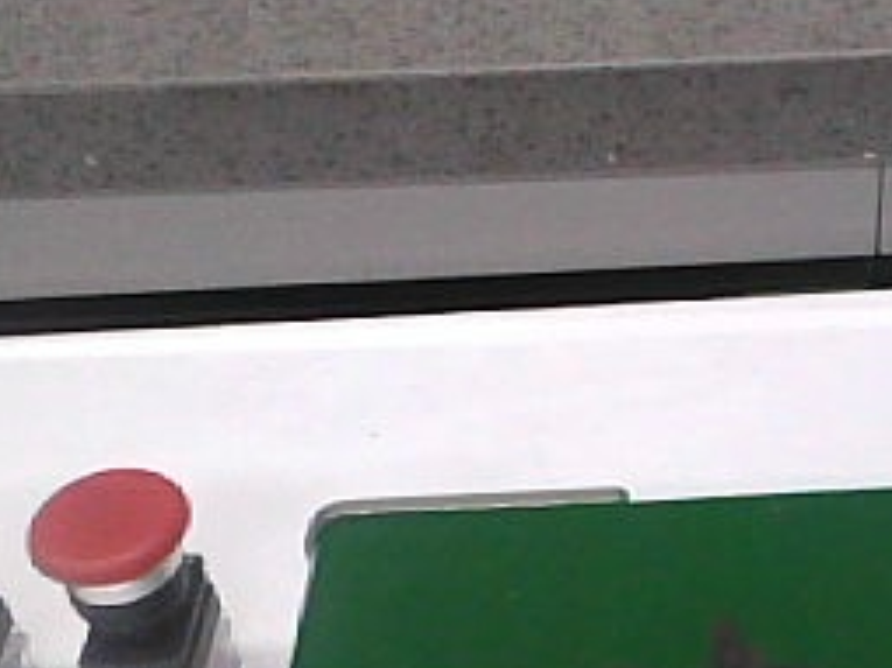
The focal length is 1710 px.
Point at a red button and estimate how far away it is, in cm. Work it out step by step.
Location: (110, 522)
Opposite edges: (33, 528), (187, 528)
Apparent size = 187 − 33 = 154 px
True size ≈ 3.7 cm
Depth = focal length × true size / apparent size = 1710 × 3.7 / 154 = 41.1 cm
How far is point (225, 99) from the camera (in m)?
0.54
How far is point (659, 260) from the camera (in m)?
0.60
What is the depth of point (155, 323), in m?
0.61
